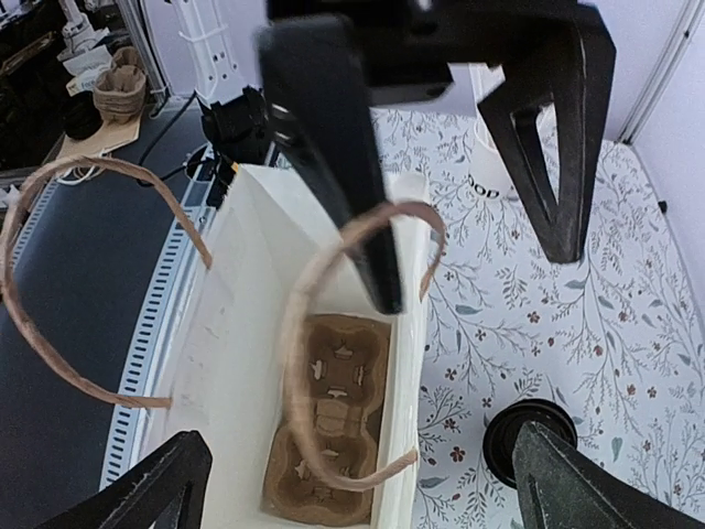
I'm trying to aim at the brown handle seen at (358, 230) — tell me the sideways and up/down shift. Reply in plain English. Adjust 0.0 centimetres to the left and 5.6 centimetres up.
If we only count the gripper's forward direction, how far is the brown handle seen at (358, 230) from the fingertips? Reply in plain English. The brown handle seen at (358, 230): 2.1 centimetres.
